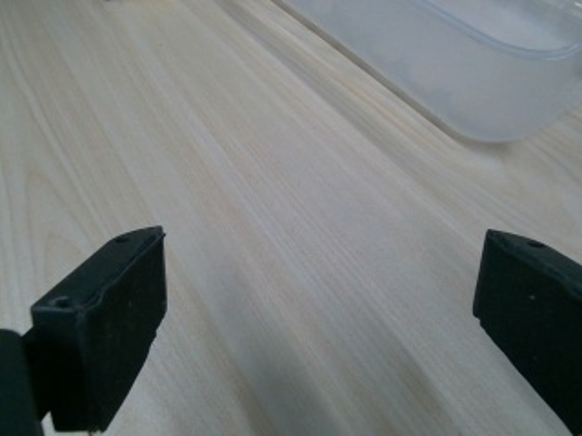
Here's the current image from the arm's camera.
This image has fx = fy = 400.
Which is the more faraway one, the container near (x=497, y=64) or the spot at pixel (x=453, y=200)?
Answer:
The spot at pixel (x=453, y=200).
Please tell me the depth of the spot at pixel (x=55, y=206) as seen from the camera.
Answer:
165 millimeters.
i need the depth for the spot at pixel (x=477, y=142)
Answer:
176 millimeters.
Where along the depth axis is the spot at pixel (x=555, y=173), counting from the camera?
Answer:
165 millimeters.
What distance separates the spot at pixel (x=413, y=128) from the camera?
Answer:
183 millimeters.
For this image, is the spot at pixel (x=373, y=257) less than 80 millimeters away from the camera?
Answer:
No.
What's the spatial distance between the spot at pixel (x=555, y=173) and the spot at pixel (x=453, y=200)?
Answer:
46 millimeters.
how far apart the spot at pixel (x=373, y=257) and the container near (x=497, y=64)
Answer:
79 millimeters.
